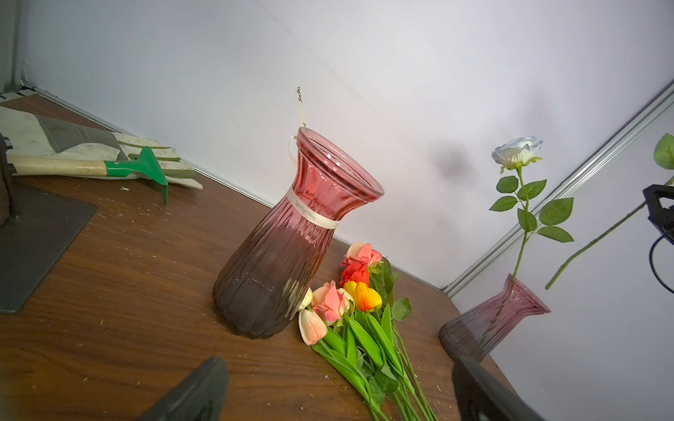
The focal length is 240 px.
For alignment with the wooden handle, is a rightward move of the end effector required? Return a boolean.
False
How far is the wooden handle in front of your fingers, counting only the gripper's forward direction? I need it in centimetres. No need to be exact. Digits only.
22
